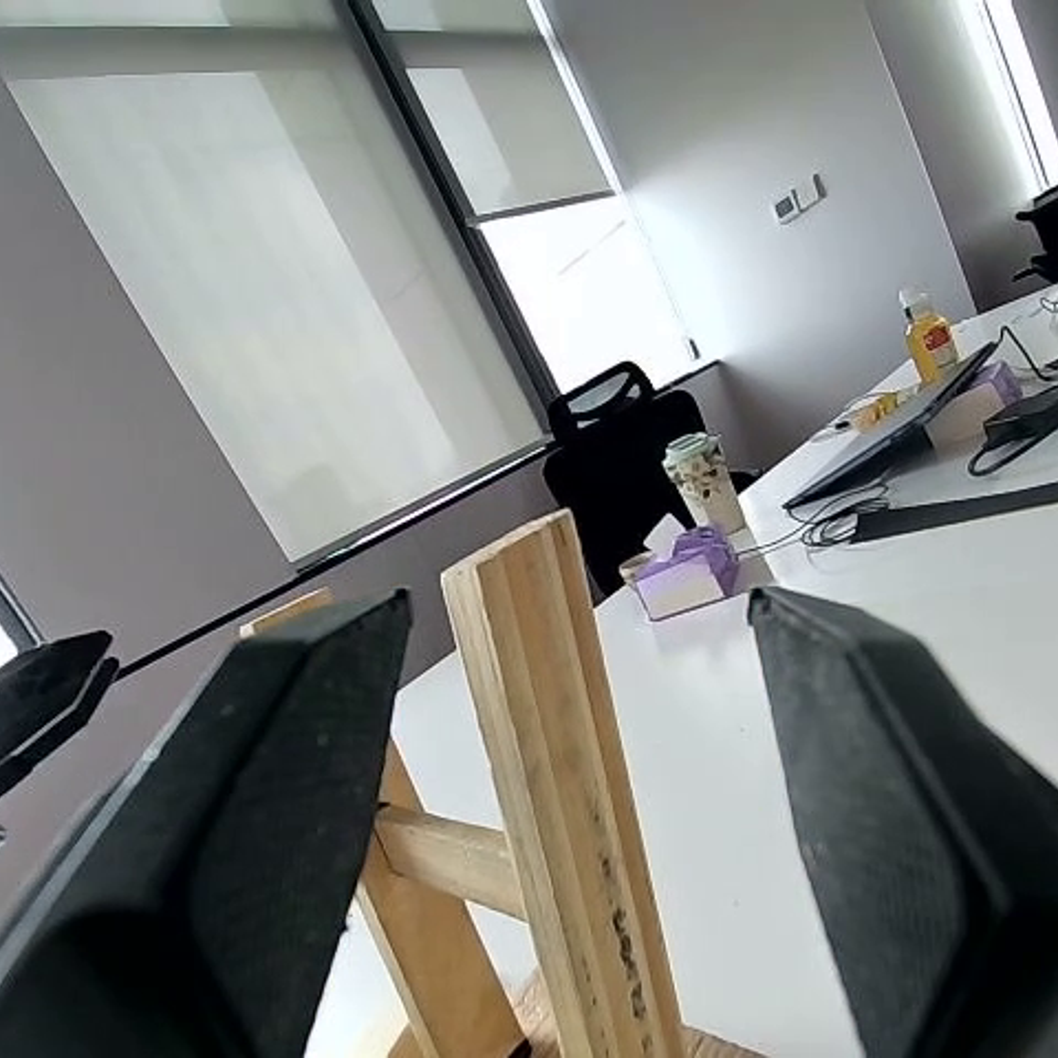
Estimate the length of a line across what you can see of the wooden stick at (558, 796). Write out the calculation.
Real size: about 3.6 cm
Endpoints: (502, 809), (627, 782)
Size in the image = sqrt((627 - 502)^2 + (809 - 782)^2) = 128 px
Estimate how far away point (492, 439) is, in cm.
215.2
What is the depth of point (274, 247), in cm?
183.0
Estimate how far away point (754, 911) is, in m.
0.33
